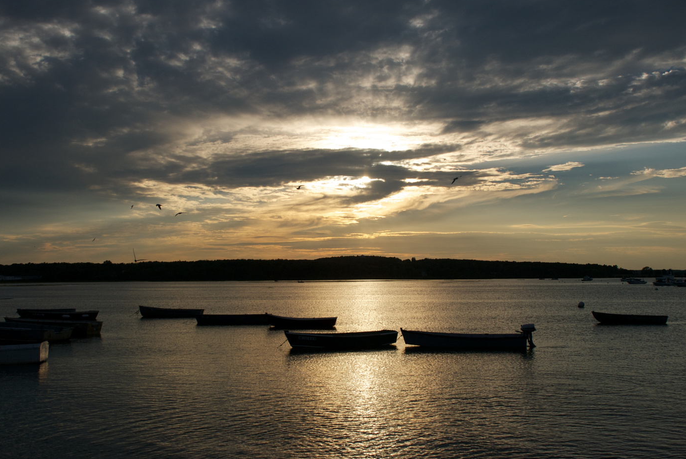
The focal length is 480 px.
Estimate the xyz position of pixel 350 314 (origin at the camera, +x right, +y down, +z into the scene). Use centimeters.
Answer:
(105, 1240, 6950)

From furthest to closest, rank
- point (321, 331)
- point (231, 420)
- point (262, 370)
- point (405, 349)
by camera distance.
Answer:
point (321, 331), point (405, 349), point (262, 370), point (231, 420)

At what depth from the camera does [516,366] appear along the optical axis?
2777 centimetres

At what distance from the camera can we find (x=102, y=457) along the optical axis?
44.3 ft

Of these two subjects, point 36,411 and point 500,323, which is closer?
point 36,411

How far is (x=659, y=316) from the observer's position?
48441mm

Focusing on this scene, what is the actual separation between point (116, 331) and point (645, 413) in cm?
4486

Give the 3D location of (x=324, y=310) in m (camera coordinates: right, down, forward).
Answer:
(-2.99, 13.30, 78.18)

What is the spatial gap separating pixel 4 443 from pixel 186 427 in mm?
5187

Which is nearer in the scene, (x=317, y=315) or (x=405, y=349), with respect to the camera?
(x=405, y=349)

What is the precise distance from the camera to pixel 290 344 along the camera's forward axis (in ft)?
115

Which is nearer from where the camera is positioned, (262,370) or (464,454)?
(464,454)

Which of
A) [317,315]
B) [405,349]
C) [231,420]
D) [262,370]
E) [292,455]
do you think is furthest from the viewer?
[317,315]

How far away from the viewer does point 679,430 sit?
15.6 metres

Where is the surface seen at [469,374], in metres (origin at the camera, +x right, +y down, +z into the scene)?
(6.80, 7.81, 25.77)

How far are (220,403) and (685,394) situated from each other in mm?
19521

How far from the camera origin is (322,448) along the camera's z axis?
14.2 m

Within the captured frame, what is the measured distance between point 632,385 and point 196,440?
19241 millimetres

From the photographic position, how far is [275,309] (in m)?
79.4

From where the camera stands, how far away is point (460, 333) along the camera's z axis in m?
35.3

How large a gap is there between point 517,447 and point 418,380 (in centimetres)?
1022

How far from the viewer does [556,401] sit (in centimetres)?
1956

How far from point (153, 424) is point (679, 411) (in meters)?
19.1
